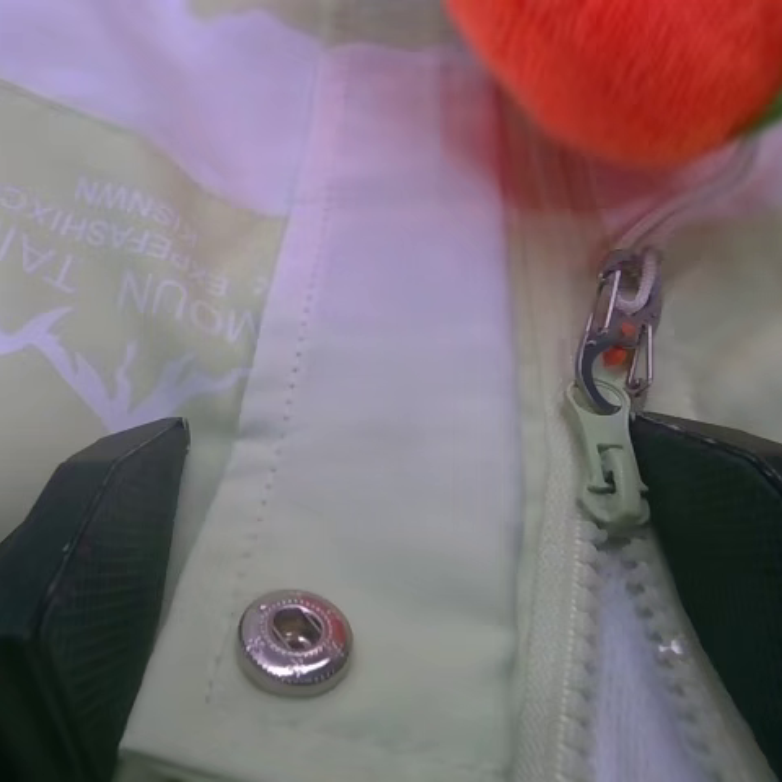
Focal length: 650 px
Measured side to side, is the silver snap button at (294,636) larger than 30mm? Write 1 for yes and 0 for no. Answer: 0
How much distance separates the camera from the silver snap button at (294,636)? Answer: About 8.2cm.
